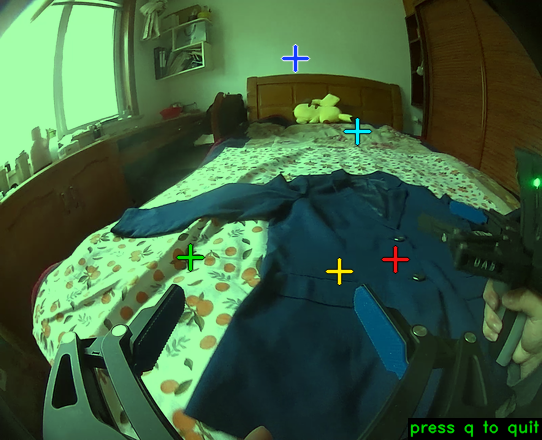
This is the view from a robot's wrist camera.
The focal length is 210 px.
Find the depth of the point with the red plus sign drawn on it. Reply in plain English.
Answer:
It's roughly 29.3 centimetres from the lens.
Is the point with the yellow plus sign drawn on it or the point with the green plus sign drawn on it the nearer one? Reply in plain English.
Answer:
The point with the yellow plus sign drawn on it, it seems.
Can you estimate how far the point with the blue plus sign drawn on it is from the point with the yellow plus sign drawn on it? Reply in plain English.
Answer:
Roughly 205.5 centimetres.
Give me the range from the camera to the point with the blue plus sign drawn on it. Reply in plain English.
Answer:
148.1 centimetres from the camera.
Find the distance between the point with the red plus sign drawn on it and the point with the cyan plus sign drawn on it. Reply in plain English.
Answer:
That's roughly 138.2 centimetres.
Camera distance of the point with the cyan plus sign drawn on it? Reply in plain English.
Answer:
Close to 134.3 centimetres.
